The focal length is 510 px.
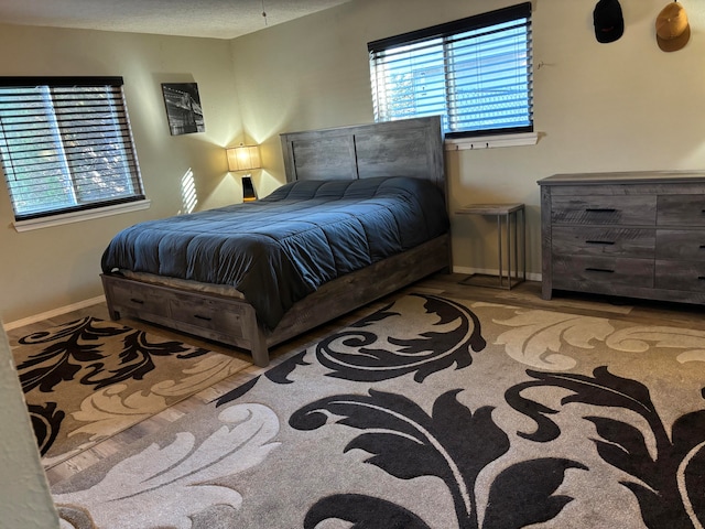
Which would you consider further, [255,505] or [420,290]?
[420,290]

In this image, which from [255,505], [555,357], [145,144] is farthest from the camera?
[145,144]

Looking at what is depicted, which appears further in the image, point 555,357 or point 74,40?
point 74,40

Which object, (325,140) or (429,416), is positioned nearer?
(429,416)

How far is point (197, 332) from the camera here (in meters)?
3.24

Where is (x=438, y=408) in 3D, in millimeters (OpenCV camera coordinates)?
(381, 633, 2260)

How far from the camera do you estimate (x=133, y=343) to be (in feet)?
11.3

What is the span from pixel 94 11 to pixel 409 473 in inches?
153

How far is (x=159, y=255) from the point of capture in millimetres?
3330

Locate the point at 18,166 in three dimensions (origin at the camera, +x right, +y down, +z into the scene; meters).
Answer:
(-2.60, -0.76, 3.98)

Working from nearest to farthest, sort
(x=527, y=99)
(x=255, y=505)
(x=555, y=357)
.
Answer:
(x=255, y=505) → (x=555, y=357) → (x=527, y=99)

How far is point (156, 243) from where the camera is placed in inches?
133

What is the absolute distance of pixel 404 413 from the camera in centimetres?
224

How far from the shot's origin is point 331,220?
3.29 m

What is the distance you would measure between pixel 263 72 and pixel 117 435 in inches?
156

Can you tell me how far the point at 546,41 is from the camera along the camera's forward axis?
347 cm

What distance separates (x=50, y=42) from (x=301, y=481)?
4.05 m

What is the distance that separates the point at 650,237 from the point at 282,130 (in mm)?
3543

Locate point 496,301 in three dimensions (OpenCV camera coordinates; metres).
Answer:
(1.00, 0.26, 3.56)

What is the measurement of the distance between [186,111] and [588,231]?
3817mm

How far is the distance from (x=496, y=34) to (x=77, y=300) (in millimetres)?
3993

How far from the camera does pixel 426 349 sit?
286 centimetres

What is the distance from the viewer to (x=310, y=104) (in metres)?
4.92
